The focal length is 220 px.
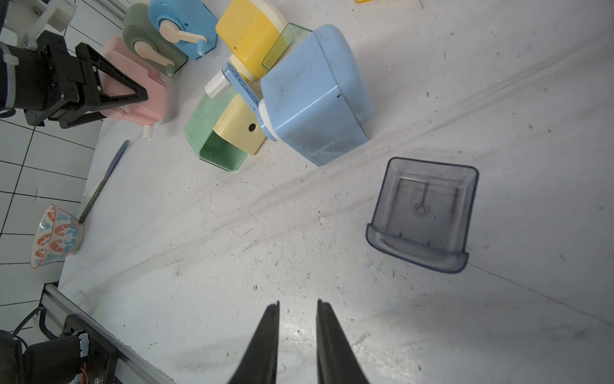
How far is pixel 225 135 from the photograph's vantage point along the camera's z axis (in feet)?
0.704

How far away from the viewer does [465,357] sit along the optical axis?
0.430ft

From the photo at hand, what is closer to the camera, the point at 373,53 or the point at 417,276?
the point at 417,276

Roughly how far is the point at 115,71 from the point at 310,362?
386 mm

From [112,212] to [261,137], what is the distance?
0.371 meters

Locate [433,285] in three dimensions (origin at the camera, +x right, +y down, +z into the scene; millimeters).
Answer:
(93, 59, 146)

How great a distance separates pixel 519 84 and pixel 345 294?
18.4 centimetres

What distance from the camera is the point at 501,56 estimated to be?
0.501 feet

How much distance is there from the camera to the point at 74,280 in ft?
1.442

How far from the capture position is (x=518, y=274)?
127 mm

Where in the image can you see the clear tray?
(421,212)

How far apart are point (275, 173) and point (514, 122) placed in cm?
19.4

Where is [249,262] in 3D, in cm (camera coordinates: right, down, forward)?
(-5.2, 6.9, 22.8)

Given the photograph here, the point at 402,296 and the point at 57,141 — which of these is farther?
the point at 57,141

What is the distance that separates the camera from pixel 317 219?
19.9 centimetres

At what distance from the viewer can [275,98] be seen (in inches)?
5.79

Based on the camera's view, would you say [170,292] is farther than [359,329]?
Yes

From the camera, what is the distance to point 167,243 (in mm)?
306
